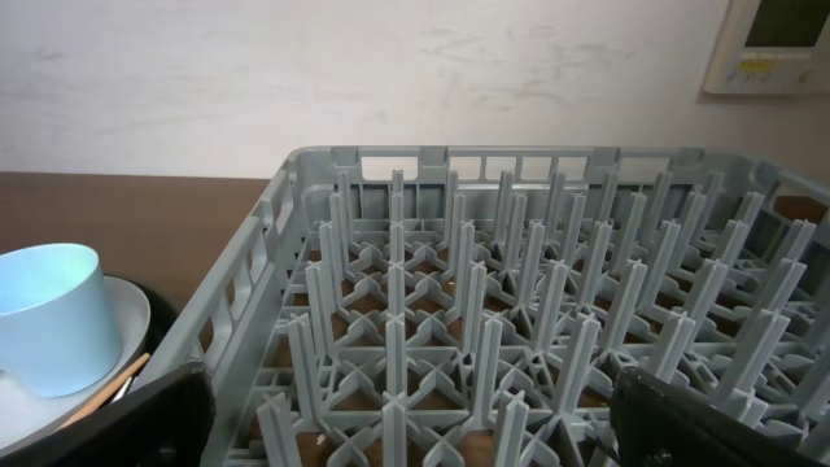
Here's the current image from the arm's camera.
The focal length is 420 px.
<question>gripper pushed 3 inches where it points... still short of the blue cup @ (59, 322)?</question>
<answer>yes</answer>
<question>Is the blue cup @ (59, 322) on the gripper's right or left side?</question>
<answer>left</answer>
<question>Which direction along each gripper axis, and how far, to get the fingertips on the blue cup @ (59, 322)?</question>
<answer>8.3 inches to the left, 3.2 inches down, 5.1 inches forward</answer>
